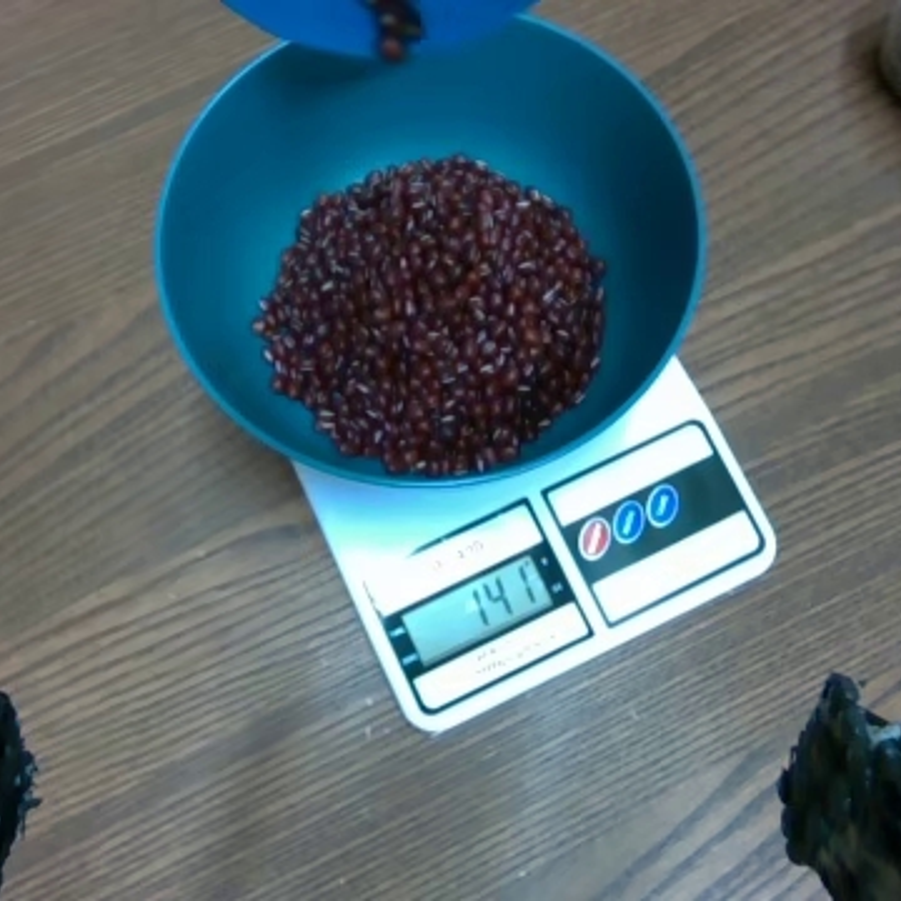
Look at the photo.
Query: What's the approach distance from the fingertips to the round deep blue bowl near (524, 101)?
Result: 247 millimetres
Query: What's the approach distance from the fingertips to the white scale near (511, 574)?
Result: 177 millimetres
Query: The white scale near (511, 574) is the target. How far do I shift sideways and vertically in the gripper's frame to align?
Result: right by 33 millimetres / down by 99 millimetres
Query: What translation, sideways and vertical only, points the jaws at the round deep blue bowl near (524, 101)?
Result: right by 36 millimetres / up by 57 millimetres
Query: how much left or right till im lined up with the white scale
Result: right by 33 millimetres
